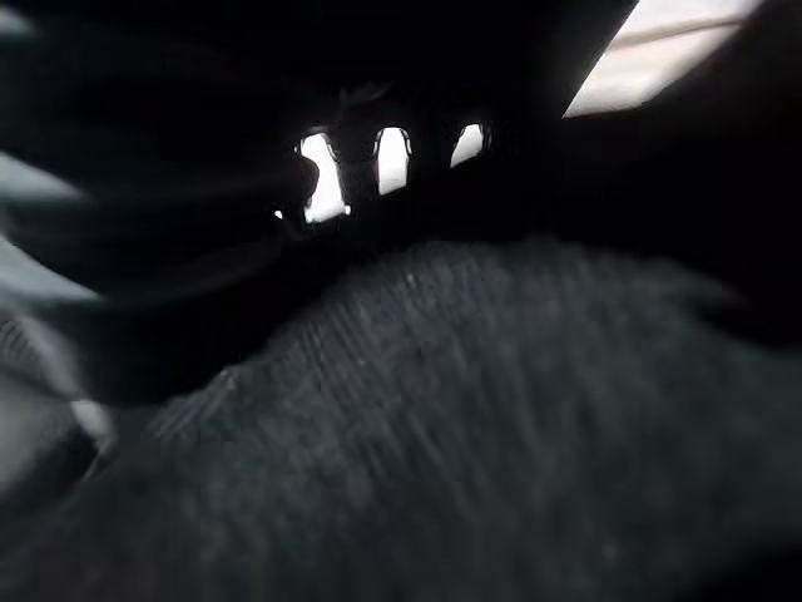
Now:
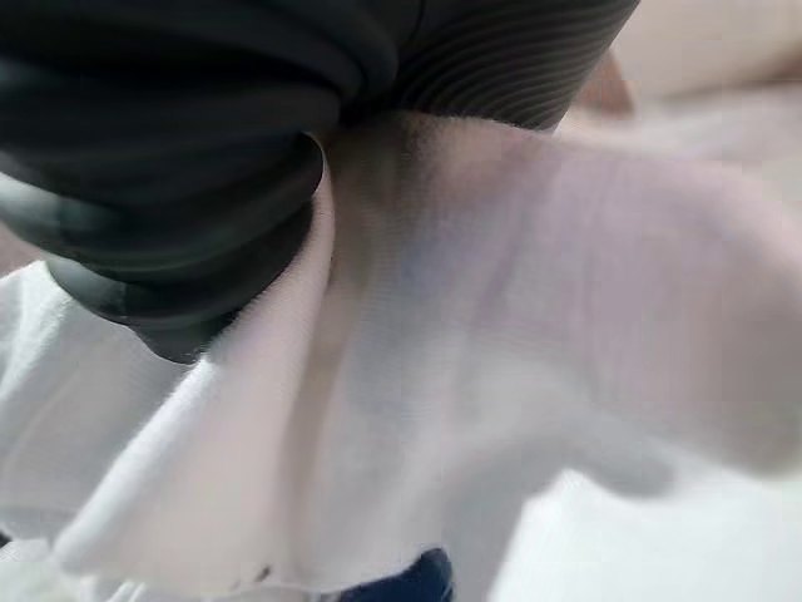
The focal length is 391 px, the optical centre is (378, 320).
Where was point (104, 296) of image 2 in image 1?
moved
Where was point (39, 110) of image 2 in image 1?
moved
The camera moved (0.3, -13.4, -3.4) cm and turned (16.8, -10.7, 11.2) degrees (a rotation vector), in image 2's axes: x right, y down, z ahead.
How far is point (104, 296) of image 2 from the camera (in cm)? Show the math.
Same point in image 1: it moved, so can't triangulate
Estimated depth ≈ 7.8 cm
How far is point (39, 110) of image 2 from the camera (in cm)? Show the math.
Same point in image 1: it moved, so can't triangulate
Estimated depth ≈ 5.2 cm
